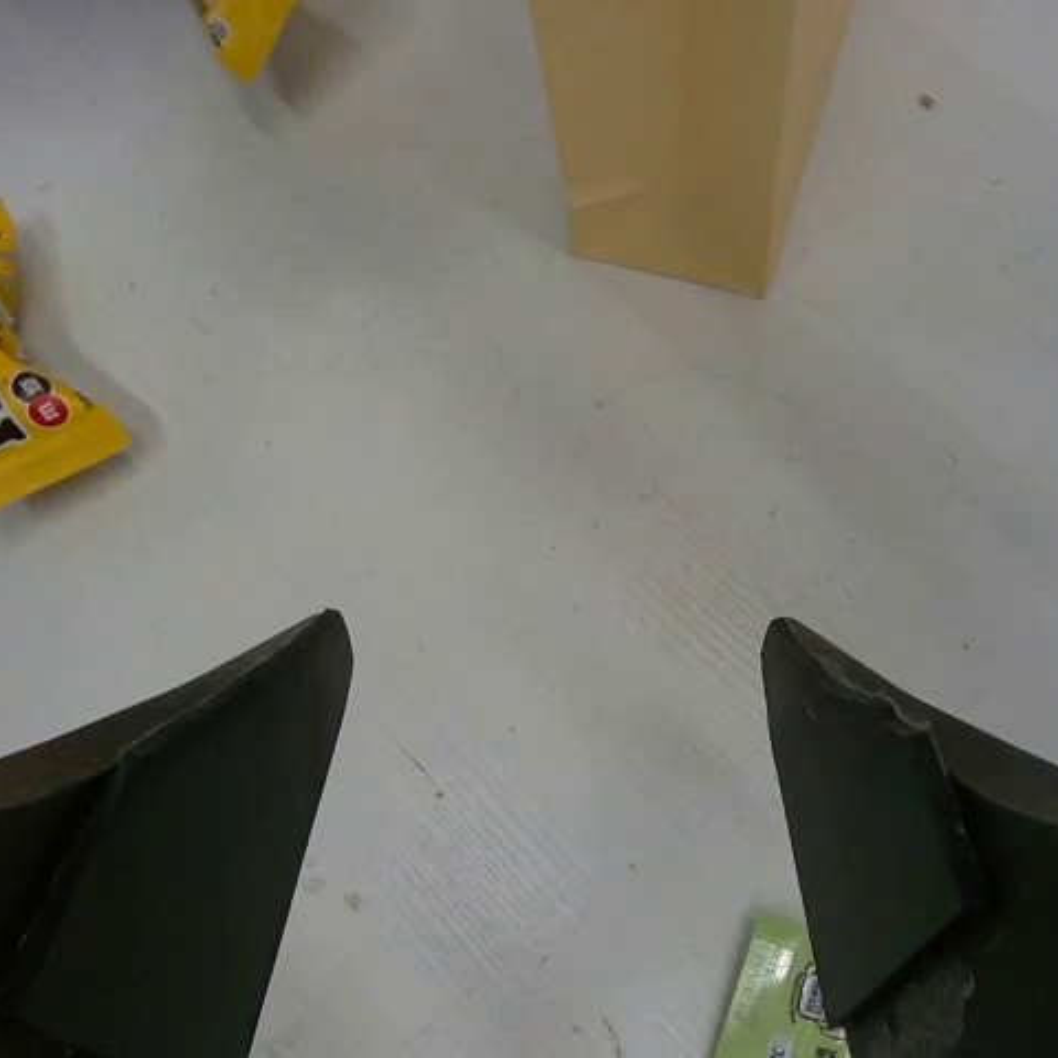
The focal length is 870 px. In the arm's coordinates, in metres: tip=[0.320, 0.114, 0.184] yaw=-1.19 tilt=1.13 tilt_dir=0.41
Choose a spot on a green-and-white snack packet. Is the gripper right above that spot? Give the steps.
Green-and-white snack packet: pixel (774, 1015)
Spot straight below the gripper: (609, 697)
Offset right in the picture ≈ 0.053 m
Offset up in the picture ≈ -0.103 m
Picture right, in the arm's axes = (cos(yaw), sin(yaw)) = (cos(-1.19), sin(-1.19)) = (0.372, -0.928)
Picture up, in the arm's axes = (-sin(yaw), cos(yaw)) = (0.928, 0.372)
Move = offset right · picture right + offset up · picture up = 0.053 · (0.372, -0.928) + (-0.103) · (0.928, 0.372) = (-0.076, -0.087) m
Goal = tip + move = (0.320, 0.114) + (-0.076, -0.087) = (0.244, 0.027) m
Distance to move = √((-0.076)² + (-0.087)²) = 0.116 m
Lined up (within 0.02 m)? 0.116 ≥ 0.02, so no
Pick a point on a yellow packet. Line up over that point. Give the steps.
Yellow packet: pixel (29, 430)
Spot straight below the gripper: (609, 697)
Offset right in the picture ≈ -0.211 m
Offset up in the picture ≈ 0.093 m
Picture right, in the arm's axes = (cos(yaw), sin(yaw)) = (cos(-1.19), sin(-1.19)) = (0.372, -0.928)
Picture up, in the arm's axes = (-sin(yaw), cos(yaw)) = (0.928, 0.372)
Move = offset right · picture right + offset up · picture up = -0.211 · (0.372, -0.928) + 0.093 · (0.928, 0.372) = (0.008, 0.230) m
Goal = tip + move = (0.320, 0.114) + (0.008, 0.230) = (0.328, 0.344) m
Distance to move = √(0.008² + 0.230²) = 0.230 m
Already lined up (within 0.02 m)? 0.230 ≥ 0.02, so no
